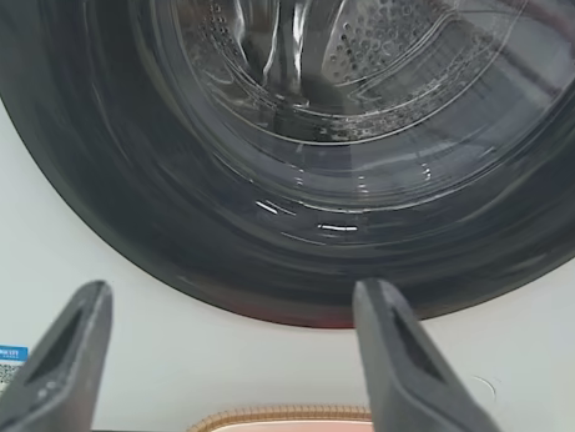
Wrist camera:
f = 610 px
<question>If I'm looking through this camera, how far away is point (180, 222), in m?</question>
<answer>0.443 m</answer>
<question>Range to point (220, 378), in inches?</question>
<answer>22.3 in</answer>
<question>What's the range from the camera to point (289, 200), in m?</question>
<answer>0.469 m</answer>
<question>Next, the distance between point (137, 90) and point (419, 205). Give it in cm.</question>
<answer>23.3 cm</answer>
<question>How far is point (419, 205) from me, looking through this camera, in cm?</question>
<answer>49.3 cm</answer>
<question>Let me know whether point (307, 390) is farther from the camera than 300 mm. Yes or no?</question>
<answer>yes</answer>
